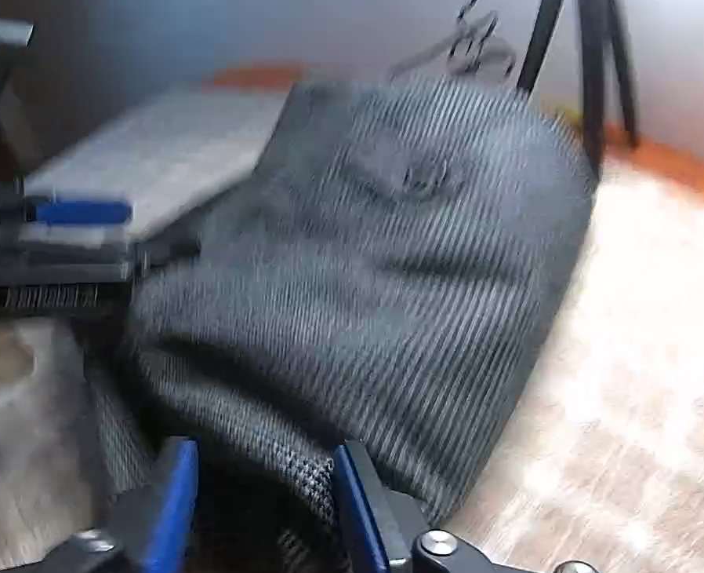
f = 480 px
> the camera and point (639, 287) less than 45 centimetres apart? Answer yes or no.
Yes
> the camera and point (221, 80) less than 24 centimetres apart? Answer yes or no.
No
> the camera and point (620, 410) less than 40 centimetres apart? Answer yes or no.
Yes
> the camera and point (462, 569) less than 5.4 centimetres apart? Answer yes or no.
No
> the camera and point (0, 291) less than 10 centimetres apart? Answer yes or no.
No
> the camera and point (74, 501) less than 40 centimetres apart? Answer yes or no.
Yes
